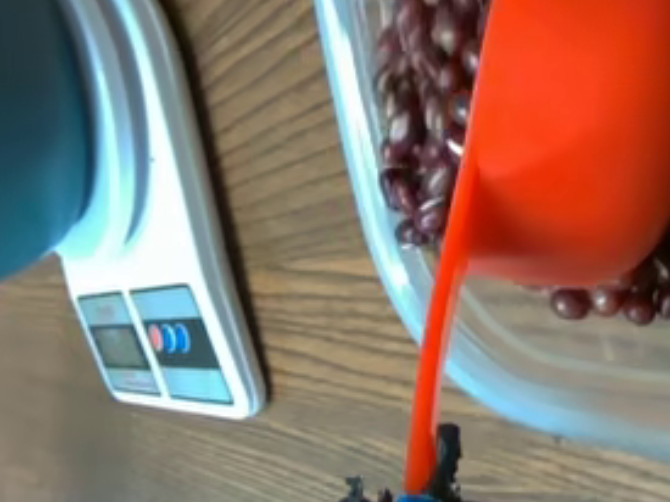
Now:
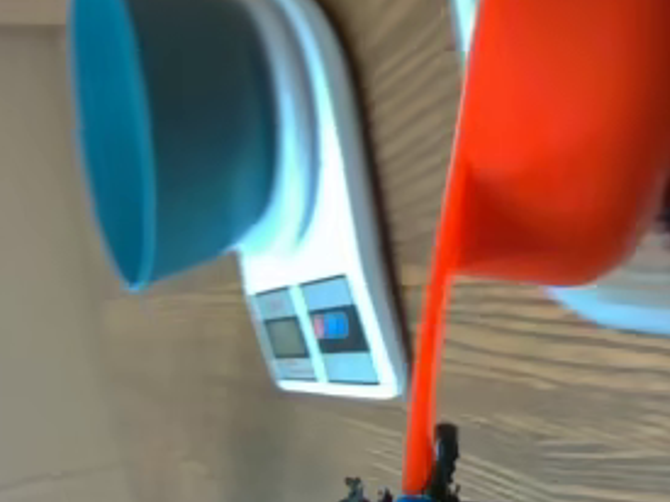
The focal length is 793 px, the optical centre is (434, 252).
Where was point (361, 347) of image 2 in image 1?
[208, 362]
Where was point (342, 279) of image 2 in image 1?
[181, 288]
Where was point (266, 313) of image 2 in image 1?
[93, 319]
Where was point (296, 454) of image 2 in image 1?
[138, 467]
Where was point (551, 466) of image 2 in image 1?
hidden
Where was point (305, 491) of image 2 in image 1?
out of view
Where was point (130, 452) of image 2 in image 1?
out of view
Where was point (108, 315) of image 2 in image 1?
out of view
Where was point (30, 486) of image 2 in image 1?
out of view
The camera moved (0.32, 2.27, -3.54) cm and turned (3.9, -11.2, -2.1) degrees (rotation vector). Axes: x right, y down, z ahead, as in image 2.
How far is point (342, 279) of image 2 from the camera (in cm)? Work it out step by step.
In image 1: (181, 288)
Lens distortion: small
With the camera's turn undone = (181, 288) rotated by (-3.9, 11.2, 2.1) degrees = (341, 334)
Shift in y = 334 - 279 = 55 px
Pixels from centre = 334 - 252 = 82 px
Depth = (focal length × move down - pixels from centre × move ahead) / shift = (793 × 2.27 - 82 × (-3.54)) / 55 = (1800.11 - (-290.28)) / 55 = 2090.39 / 55 = 38.0 cm
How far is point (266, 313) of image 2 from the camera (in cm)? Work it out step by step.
In image 1: (93, 319)
Lens distortion: small
With the camera's turn undone = (93, 319) rotated by (-3.9, 11.2, 2.1) degrees = (260, 359)
Shift in y = 359 - 313 = 46 px
Pixels from centre = 359 - 252 = 107 px
Depth = (focal length × move down - pixels from centre × move ahead) / shift = (793 × 2.27 - 107 × (-3.54)) / 46 = (1800.11 - (-378.78)) / 46 = 2178.89 / 46 = 47.4 cm
